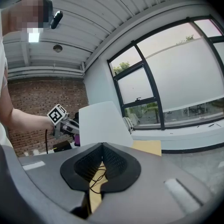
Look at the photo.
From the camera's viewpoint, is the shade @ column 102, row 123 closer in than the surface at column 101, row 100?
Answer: Yep.
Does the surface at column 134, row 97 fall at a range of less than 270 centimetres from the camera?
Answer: Yep.
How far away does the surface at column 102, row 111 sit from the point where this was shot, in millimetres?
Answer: The surface at column 102, row 111 sits about 193 millimetres away.
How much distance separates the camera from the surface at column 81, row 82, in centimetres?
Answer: About 219 centimetres from the camera.
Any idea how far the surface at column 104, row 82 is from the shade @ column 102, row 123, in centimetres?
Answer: 172 centimetres
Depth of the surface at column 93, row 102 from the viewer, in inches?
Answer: The camera is 84 inches from the surface at column 93, row 102.
